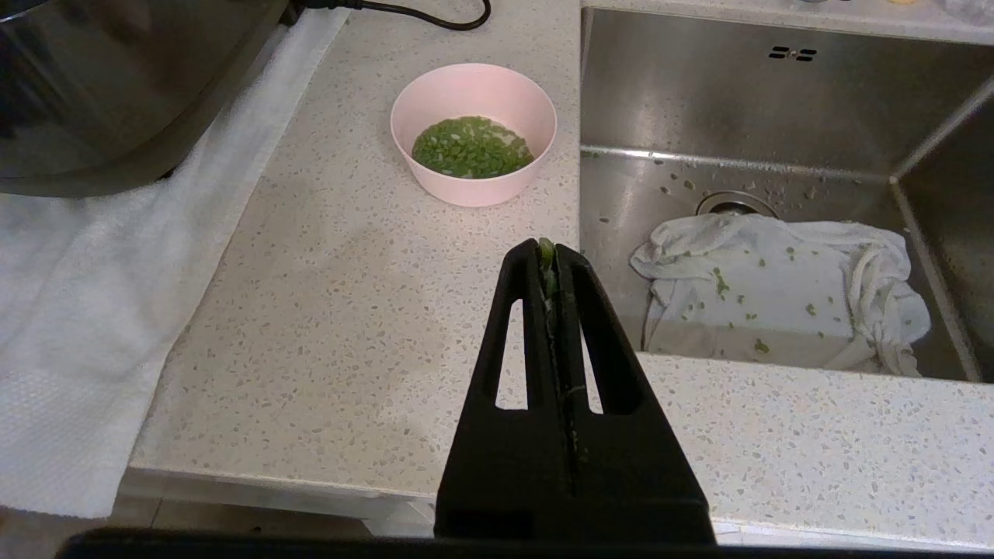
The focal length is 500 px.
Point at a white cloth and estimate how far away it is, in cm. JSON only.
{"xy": [778, 292], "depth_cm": 54.8}
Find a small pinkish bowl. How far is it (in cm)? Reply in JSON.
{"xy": [463, 90], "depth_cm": 39.0}
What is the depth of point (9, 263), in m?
0.321
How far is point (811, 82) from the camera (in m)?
0.552
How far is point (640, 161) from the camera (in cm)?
64.9
